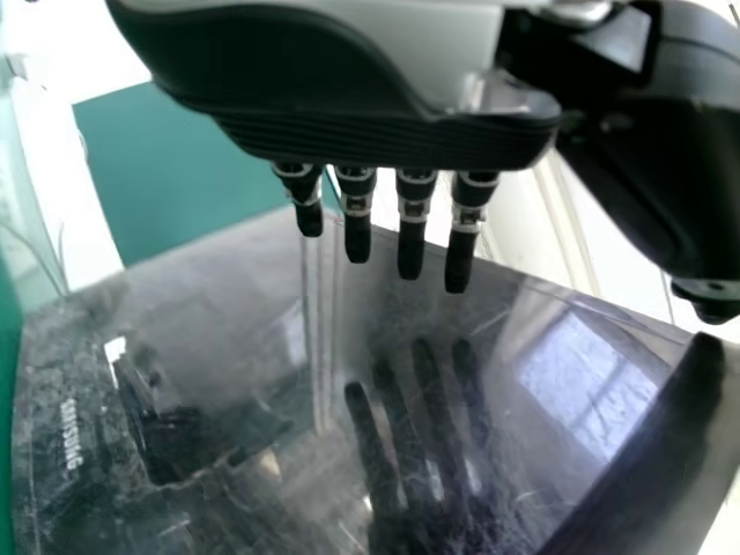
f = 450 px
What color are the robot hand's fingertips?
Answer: The fingertips are black.
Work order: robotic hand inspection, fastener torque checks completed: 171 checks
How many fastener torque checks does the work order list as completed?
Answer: The work order lists 171 checks as completed.
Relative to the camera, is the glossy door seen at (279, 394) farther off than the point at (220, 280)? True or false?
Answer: false
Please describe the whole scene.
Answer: A black and grey robotic hand with four short fingers and a thumb hangs over a dark, glossy surface with a Samsung logo on it. The surface mirrors the fingers and a bright patch of light. Behind it are a flat green area and some white surfaces.
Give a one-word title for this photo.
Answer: Reflection
